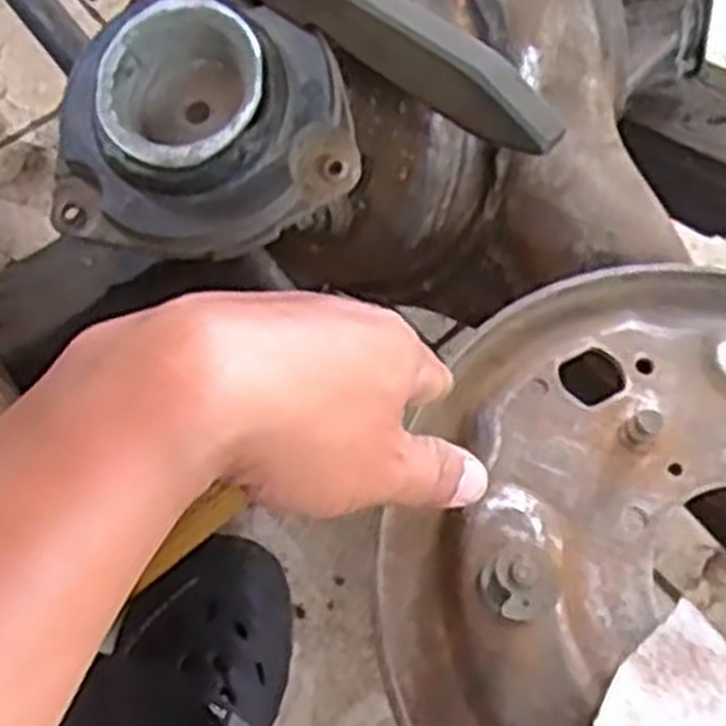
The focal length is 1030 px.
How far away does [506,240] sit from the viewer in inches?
20.18

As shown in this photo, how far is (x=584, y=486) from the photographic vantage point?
1.380ft

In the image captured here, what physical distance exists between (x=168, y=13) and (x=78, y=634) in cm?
28.9

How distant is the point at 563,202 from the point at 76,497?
12.48 inches

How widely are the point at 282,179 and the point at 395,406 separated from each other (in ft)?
0.567

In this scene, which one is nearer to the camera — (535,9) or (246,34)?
(246,34)

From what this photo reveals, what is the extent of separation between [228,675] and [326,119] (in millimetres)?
376

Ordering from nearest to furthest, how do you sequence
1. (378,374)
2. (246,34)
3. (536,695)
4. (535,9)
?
(378,374), (536,695), (246,34), (535,9)

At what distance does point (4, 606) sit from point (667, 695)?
26.0 cm

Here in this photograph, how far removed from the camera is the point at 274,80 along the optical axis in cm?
43.4

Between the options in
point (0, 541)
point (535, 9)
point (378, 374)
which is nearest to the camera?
point (0, 541)

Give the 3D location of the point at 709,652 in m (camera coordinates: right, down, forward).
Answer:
(0.131, 0.110, 0.397)

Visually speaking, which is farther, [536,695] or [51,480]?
[536,695]

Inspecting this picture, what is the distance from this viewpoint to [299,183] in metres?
0.443

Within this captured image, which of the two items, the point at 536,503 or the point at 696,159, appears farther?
the point at 696,159

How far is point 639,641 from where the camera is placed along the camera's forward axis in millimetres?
397

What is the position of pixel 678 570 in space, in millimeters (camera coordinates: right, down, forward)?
(239, 157, 794)

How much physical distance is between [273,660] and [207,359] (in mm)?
489

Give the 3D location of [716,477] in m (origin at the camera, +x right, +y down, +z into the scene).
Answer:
(0.146, 0.047, 0.433)

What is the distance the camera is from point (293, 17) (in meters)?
0.444

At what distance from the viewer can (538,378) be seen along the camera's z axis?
0.440 m

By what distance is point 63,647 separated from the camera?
0.235m

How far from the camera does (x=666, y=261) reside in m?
0.491
